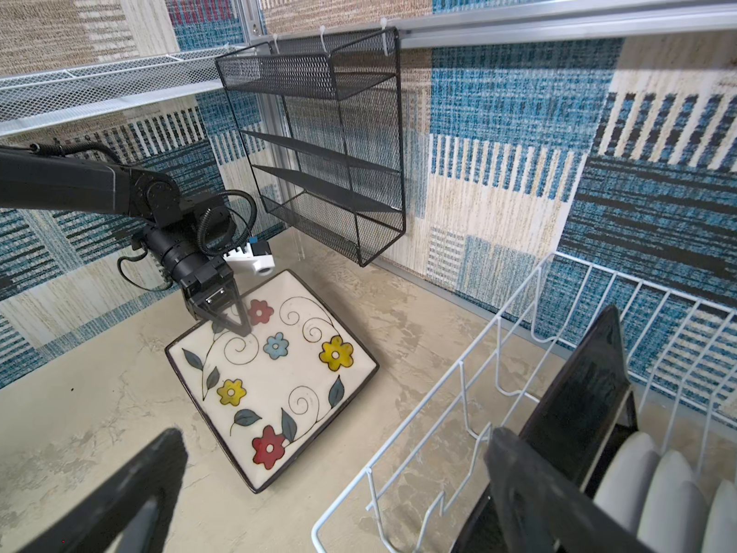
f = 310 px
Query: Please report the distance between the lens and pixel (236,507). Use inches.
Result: 13.7 in
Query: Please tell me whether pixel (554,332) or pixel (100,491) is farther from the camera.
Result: pixel (554,332)
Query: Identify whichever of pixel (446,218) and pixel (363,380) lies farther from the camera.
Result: pixel (446,218)
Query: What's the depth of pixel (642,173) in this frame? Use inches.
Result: 14.7 in
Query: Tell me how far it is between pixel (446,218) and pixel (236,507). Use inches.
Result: 19.7 in
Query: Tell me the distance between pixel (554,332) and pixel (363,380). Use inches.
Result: 12.4 in
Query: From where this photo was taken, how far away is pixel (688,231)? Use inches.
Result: 14.7 in
